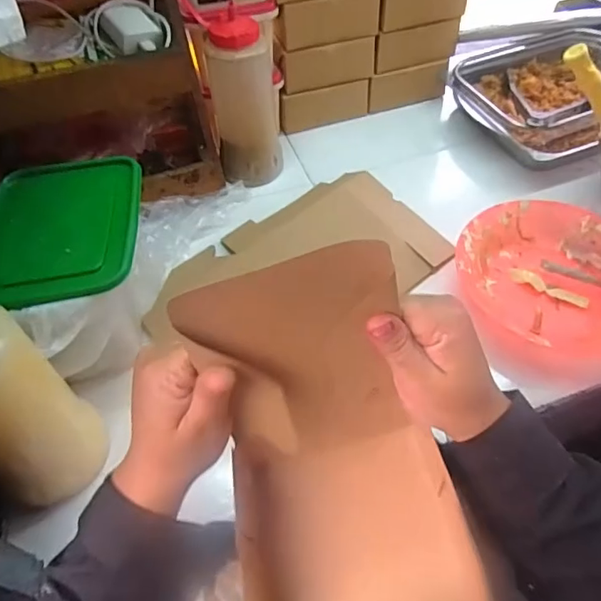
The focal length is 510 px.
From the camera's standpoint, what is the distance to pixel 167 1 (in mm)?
558

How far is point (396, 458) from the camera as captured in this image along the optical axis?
1.176ft

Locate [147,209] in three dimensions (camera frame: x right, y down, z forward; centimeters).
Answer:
(-19.6, -11.9, 65.0)

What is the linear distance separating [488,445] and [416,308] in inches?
3.77

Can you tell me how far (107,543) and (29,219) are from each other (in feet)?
1.096

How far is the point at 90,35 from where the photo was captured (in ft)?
1.787

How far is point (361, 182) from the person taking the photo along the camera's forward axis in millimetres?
679

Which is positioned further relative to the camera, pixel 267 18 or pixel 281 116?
pixel 281 116

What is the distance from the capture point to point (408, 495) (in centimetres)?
35.2

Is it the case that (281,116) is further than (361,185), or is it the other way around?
(281,116)

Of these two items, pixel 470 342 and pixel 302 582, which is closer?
pixel 470 342

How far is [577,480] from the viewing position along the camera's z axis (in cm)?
31.2

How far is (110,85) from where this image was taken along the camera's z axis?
0.537 metres

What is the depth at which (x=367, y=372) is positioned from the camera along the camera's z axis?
320mm

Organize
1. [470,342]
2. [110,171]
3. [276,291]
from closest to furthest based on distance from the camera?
1. [276,291]
2. [470,342]
3. [110,171]

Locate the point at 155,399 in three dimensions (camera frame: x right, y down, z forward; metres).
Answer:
(-0.078, 0.051, 0.286)

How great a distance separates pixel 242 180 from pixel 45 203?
0.272 metres

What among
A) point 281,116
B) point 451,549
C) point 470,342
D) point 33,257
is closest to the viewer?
point 470,342

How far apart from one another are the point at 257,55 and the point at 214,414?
480 mm

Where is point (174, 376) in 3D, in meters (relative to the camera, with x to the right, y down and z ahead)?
(-0.068, 0.039, 0.283)

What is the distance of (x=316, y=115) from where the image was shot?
2.604 feet

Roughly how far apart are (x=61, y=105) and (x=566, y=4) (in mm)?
919

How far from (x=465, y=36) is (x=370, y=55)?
23.6 centimetres
